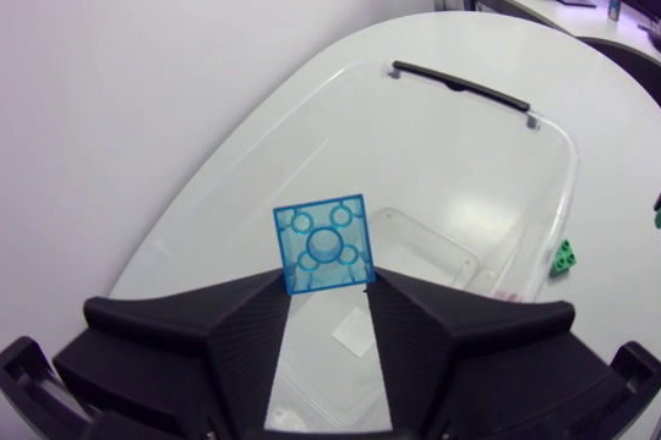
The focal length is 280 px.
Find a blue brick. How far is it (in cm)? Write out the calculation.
Pixel: (324, 246)
Edge pixels: (280, 252), (368, 237)
Size in pixels = sqrt((368 - 280)^2 + (252 - 237)^2) = 89 px
True size ≈ 3.3 cm
Depth = focal length * true size / size in pixels = 280 * 3.3 / 89 = 10.4 cm
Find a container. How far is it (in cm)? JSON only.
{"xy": [524, 183], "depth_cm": 29.2}
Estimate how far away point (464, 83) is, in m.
0.156
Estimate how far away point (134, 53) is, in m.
0.300
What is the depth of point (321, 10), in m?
0.576
